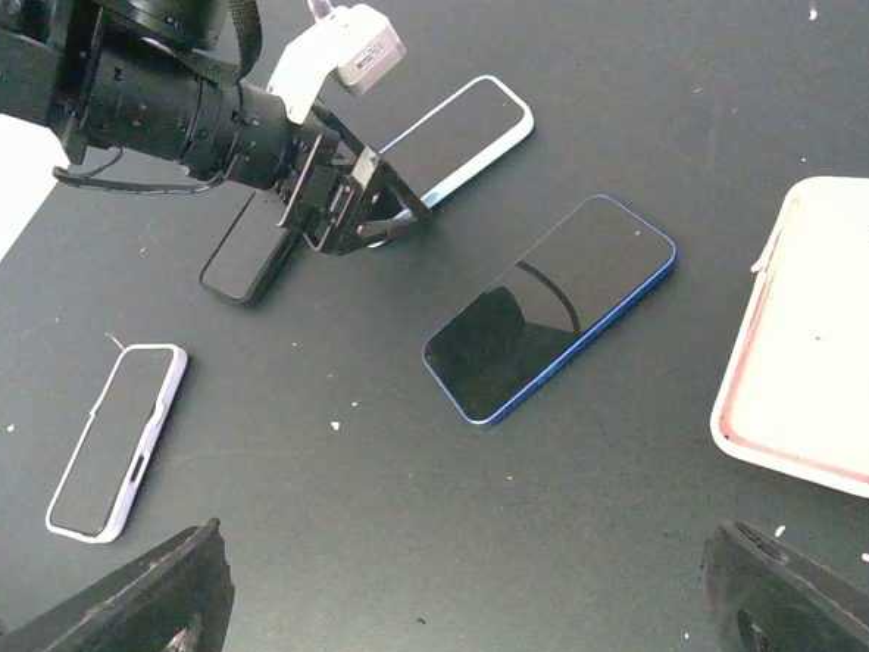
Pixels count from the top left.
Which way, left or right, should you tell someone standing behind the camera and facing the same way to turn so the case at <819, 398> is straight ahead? Right
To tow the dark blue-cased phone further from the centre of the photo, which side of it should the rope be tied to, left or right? Right
